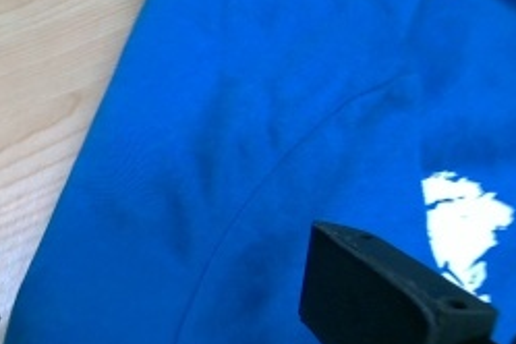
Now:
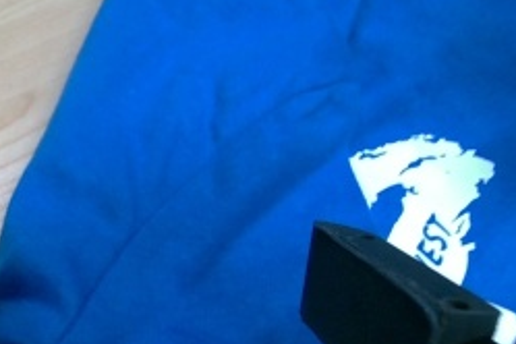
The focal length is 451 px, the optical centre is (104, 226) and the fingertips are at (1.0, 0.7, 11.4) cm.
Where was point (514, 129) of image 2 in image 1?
out of view
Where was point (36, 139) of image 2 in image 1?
[80, 140]
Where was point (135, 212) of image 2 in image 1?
[184, 221]
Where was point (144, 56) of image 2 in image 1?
[190, 61]
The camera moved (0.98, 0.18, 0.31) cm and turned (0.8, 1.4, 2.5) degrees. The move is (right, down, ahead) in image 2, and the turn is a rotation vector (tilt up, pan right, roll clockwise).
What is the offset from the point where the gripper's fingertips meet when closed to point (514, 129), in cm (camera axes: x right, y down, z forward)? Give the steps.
Same point in image 1: out of view, so can't triangulate
Depth ≈ 14.4 cm
Right of the camera = (x - centre x) · depth / focal length = (514 - 104) · 14.4 / 451 = 13.1 cm
Down from the camera = (y - centre y) · depth / focal length = (129 - 226) · 14.4 / 451 = -3.1 cm
Offset = (right, down, depth) - fingertips = (13.1, -3.1, 14.4) - (1.0, 0.7, 11.4) = (12.1, -3.8, 3.0) cm
If I closed now, would that point be between the fingertips? no
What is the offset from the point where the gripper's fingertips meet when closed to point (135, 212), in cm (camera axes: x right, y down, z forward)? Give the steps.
Same point in image 1: (184, 221)
Lens distortion: small
With the camera's turn undone = (184, 221) rotated by (-0.8, -1.4, -2.5) degrees = (173, 224)
Disparity in x = 173 - 135 = 38 px
Pixels from centre = 173 - 104 = 69 px
Depth = (focal length · move right - pixels from centre · move ahead) / disparity = (451 · 0.98 - 69 · 0.31) / 38 = (441.98 - 21.39) / 38 = 420.59 / 38 = 11.1 cm
Right of the camera = (x - centre x) · depth / focal length = (135 - 104) · 11.1 / 451 = 0.8 cm
Down from the camera = (y - centre y) · depth / focal length = (212 - 226) · 11.1 / 451 = -0.3 cm
Offset = (right, down, depth) - fingertips = (0.8, -0.3, 11.1) - (1.0, 0.7, 11.4) = (-0.2, -1.0, -0.3) cm
If I closed now, would that point be between the fingertips? maybe
